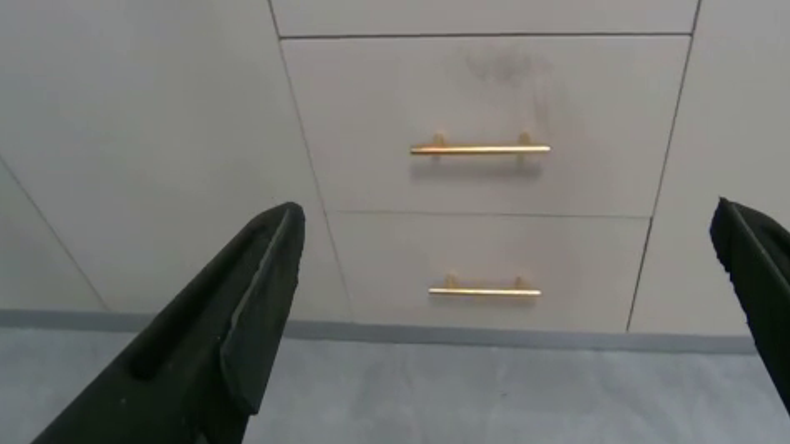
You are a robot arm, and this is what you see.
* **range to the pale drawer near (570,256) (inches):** 26.6
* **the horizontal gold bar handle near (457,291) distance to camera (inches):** 27.7
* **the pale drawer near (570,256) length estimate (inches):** 15.2
